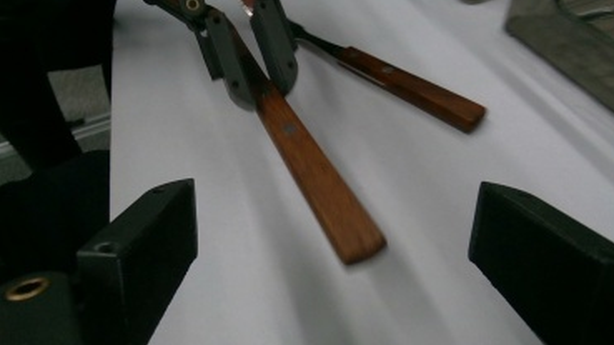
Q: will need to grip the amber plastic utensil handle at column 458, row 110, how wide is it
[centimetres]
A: 1.5
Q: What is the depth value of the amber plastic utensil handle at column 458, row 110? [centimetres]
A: 19.0
